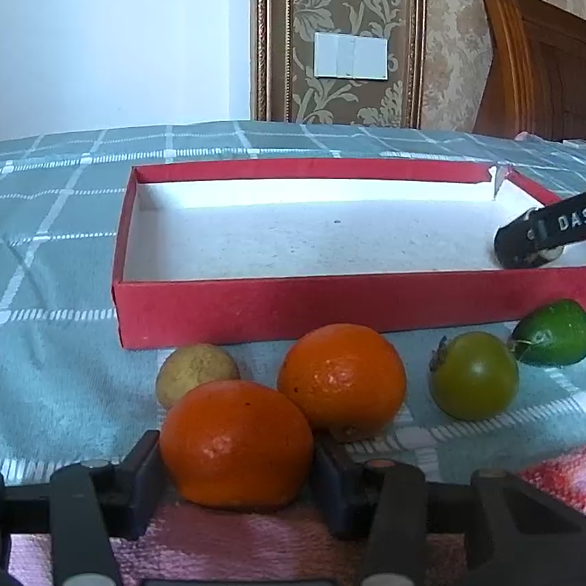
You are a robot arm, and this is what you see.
how wide would u say the small orange at [235, 441] is
I need it in m. A rough figure will do.
0.04 m
How far into the scene is the small yellow fruit at [190, 367], counting from the camera? I need it in m. A rough figure will do.
0.18 m
For this image, determine the depth of the small orange at [235, 441]. I need it in m. A rough figure will do.
0.12 m
Please estimate how far the green round fruit at [475, 370] lies from the small orange at [235, 441]. I need it in m. A rough figure will do.
0.10 m
